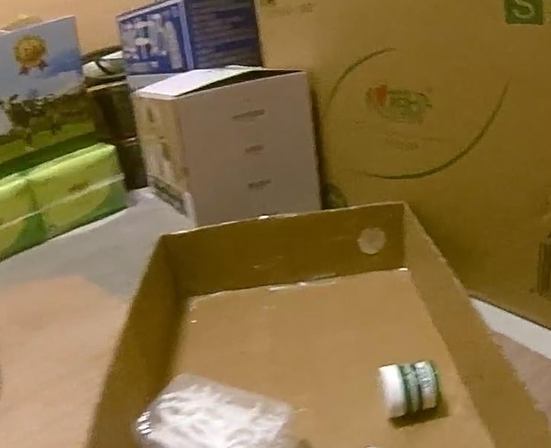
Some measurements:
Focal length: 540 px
Prompt: In the actual world, the surface at 530,53 is how far from the surface at 202,120? Report lengths in inches. No need to be exact. Just the number.
Response: 11

Prompt: In the actual world, the surface at 445,172 is how far from the surface at 463,18? Report lengths in inches. No need to be exact. Just the number.
Response: 5

Prompt: In the actual world, the surface at 43,314 is how far from the surface at 11,147? Report lengths in inches. No need to be exact. Just the number.
Response: 12

